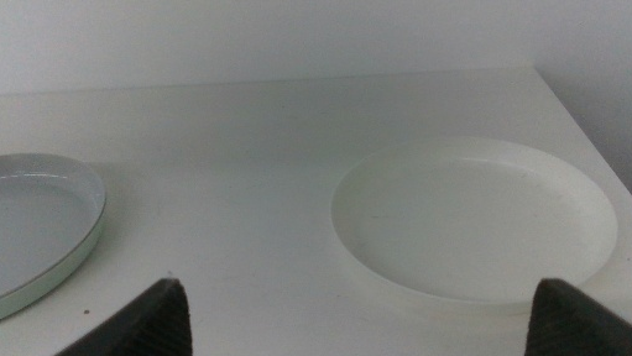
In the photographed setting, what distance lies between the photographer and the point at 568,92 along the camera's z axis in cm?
62.2

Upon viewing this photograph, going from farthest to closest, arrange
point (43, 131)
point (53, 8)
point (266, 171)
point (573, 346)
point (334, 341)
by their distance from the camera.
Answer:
point (53, 8), point (43, 131), point (266, 171), point (334, 341), point (573, 346)

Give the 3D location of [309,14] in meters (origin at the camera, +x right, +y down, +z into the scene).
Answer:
(-0.006, -0.172, 0.587)

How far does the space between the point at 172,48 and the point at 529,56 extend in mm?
389

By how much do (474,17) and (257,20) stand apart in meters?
0.228

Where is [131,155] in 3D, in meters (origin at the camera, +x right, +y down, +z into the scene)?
(-0.163, -0.020, 0.501)

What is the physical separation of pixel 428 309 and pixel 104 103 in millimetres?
426

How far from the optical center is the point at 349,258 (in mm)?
364

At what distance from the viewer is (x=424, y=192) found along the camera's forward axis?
0.413 m

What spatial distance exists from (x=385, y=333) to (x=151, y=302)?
0.750ft

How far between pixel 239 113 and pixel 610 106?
41.6 centimetres

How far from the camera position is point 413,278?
341 millimetres

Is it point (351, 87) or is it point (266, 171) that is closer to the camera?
point (266, 171)

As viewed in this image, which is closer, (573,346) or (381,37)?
(573,346)

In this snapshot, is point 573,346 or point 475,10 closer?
point 573,346

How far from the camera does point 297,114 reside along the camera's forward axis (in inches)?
21.67

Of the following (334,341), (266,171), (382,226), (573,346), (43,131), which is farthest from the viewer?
(43,131)

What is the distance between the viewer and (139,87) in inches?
24.56

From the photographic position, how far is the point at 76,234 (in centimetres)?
40.5

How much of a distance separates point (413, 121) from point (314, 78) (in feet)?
0.492

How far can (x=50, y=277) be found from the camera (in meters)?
0.352

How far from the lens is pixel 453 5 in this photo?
576mm

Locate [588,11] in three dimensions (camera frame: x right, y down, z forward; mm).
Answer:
(281, -172, 573)
